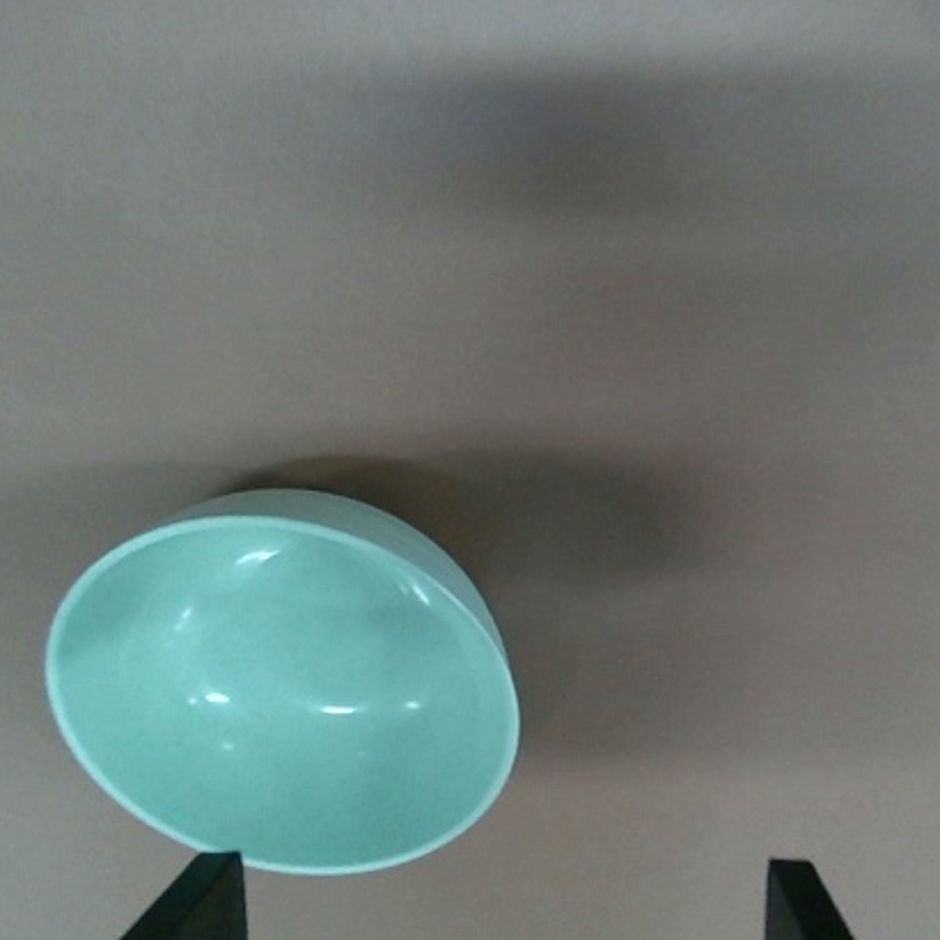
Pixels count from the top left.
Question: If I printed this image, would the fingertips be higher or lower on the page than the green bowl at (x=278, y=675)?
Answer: Lower.

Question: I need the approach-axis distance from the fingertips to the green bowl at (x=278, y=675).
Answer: 14.9cm.

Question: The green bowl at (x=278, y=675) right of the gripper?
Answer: no

